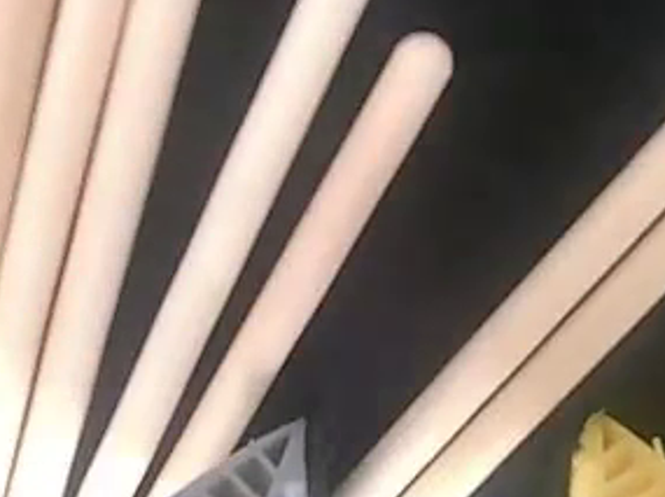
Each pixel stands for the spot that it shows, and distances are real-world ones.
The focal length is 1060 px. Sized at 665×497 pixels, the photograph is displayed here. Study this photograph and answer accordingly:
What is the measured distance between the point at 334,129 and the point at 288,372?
0.03 meters

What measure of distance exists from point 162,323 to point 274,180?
0.074 feet

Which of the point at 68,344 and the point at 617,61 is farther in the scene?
the point at 68,344

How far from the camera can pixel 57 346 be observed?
0.13 metres

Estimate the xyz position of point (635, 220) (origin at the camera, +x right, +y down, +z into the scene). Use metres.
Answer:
(0.033, -0.003, 0.114)

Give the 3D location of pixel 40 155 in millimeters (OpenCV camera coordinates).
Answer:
(-32, -10, 122)

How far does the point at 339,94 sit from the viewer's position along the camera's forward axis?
0.375 ft

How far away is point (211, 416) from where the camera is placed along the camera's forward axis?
131 millimetres

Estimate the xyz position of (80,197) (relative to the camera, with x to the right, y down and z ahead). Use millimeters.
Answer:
(-29, -6, 124)

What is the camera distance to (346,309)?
0.404 ft

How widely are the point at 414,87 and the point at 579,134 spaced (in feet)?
0.06

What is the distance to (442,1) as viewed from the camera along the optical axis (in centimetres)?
10.9

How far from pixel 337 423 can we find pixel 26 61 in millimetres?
54

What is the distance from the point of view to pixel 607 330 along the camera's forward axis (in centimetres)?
11.8

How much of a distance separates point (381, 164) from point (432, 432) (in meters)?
0.03

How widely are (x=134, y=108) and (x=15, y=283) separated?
0.03m

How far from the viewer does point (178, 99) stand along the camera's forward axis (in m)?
0.12

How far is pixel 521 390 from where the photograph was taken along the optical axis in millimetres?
123

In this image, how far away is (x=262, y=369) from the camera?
127mm
